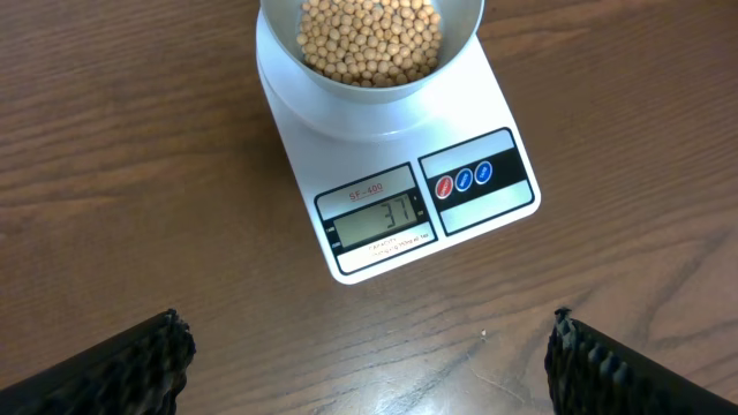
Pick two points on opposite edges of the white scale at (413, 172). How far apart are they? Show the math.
Physical size ≈ 15.2 cm
Edge pixels: (288, 155), (495, 80)
Size in the image = √((495 − 288)² + (155 − 80)²) = 220 px
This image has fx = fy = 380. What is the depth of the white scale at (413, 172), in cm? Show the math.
Distance = focal length × physical size / size in the image = 380 × 15.2 / 220 = 26.3 cm
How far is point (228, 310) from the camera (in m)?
0.249
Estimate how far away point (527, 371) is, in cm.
25.9
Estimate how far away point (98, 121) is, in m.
0.260
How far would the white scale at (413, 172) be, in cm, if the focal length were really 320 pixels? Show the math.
Distance = focal length × physical size / size in the image = 320 × 15.2 / 220 = 22.1 cm
